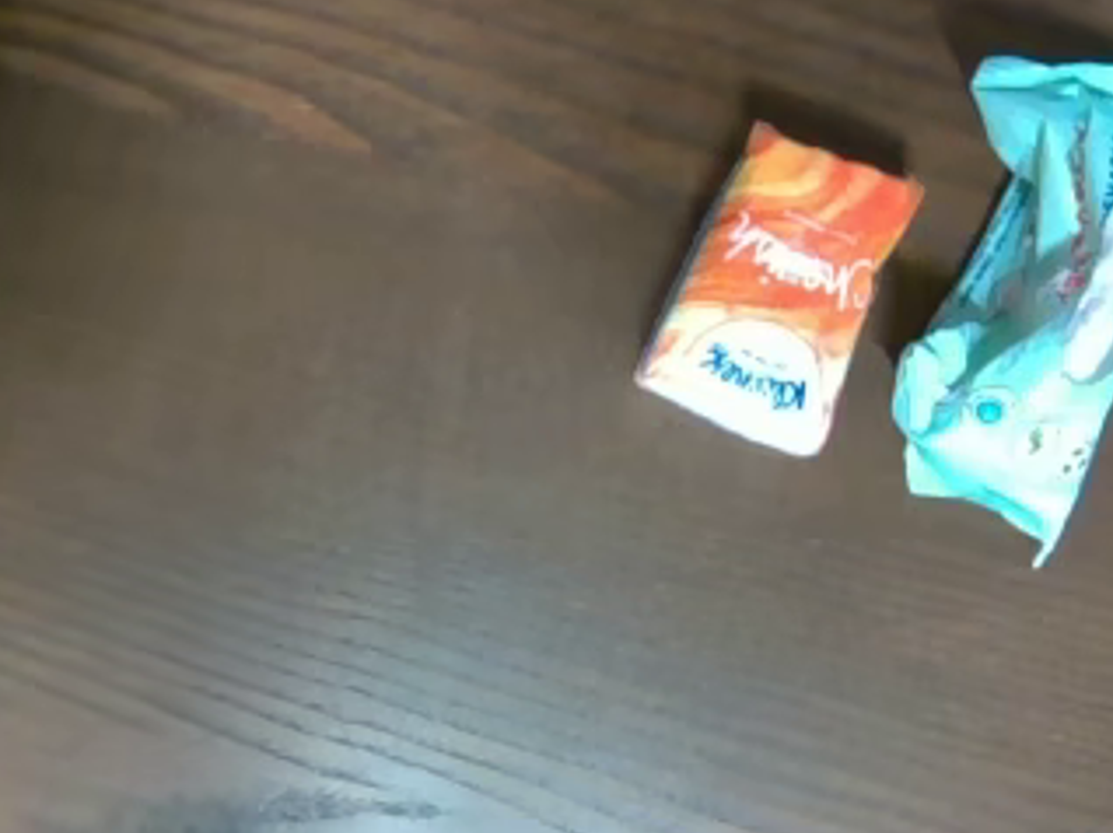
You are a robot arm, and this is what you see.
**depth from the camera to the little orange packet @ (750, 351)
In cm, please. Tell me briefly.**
The little orange packet @ (750, 351) sits 28.6 centimeters from the camera.

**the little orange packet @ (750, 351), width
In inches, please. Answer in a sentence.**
To fit around the little orange packet @ (750, 351), the fingers should spread 1.8 inches.

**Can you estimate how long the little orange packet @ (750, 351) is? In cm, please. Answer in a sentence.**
The overall length of the little orange packet @ (750, 351) works out to 7.2 centimeters.

